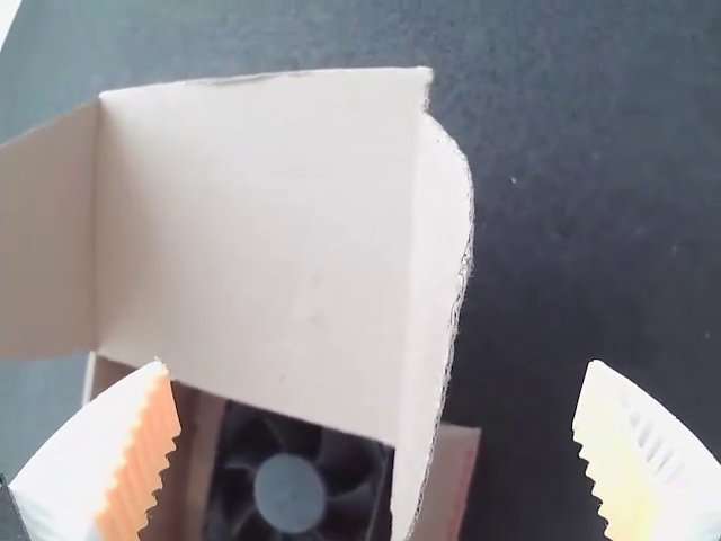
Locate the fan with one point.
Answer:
(295,486)

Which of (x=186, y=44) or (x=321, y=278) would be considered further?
(x=186, y=44)

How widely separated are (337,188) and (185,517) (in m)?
0.242

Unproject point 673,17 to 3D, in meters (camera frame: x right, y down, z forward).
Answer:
(0.172, -0.151, 0.277)

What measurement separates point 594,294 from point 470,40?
0.524ft

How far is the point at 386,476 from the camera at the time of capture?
270mm

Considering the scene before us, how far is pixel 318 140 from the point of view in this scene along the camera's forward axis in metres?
0.207

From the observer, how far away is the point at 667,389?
25.4cm

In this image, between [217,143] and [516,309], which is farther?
[516,309]

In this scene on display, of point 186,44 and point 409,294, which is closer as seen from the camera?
point 409,294

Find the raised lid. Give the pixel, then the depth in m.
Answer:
(265,237), 0.221 m

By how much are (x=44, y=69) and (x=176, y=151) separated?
402 millimetres

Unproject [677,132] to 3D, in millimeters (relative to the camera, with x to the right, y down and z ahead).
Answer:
(157, -77, 270)

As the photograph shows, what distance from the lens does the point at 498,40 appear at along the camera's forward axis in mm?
319

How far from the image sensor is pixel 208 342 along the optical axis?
0.781ft

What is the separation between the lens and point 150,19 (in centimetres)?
44.6

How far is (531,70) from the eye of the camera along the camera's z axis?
30.8cm

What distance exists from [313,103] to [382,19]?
0.179 metres

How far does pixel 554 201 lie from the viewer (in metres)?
0.292
